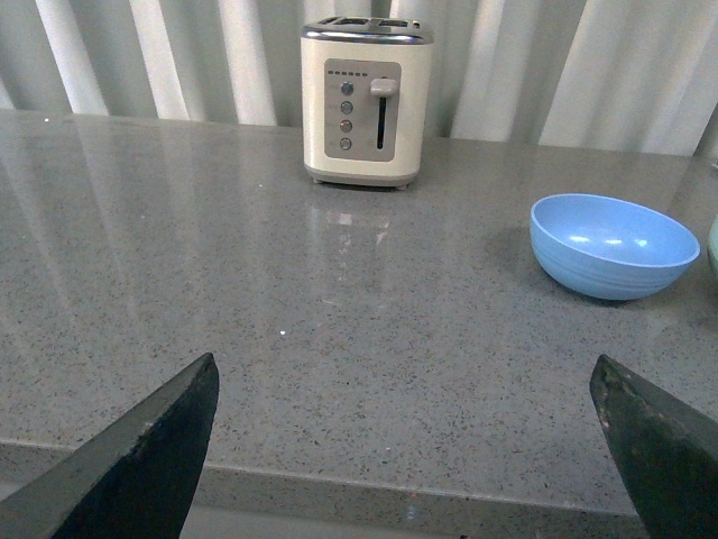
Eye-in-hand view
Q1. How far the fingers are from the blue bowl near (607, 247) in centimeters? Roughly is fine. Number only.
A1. 41

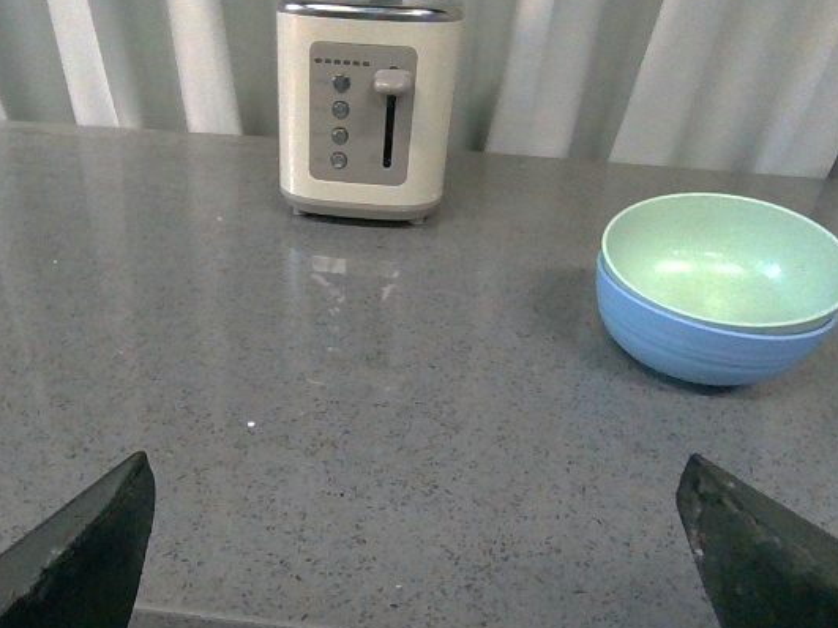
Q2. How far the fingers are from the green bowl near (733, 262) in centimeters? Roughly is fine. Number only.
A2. 42

